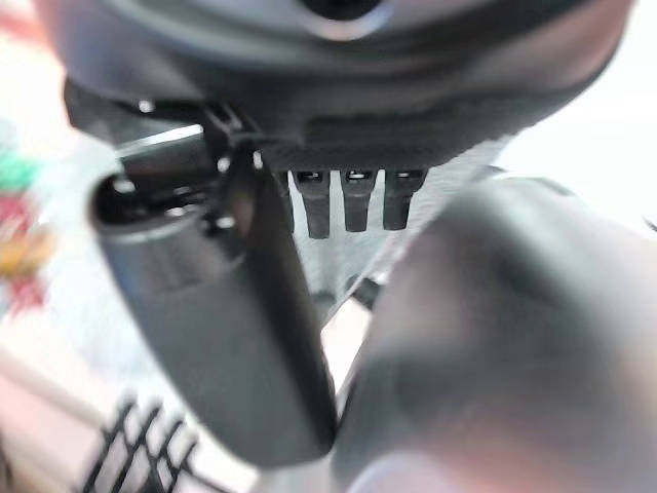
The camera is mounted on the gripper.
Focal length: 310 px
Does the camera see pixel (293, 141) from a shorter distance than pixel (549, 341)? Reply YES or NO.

YES

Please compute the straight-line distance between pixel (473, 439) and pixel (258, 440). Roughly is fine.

2 inches

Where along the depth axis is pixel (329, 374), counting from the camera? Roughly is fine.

4 inches

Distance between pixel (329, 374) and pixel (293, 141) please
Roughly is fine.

3 inches

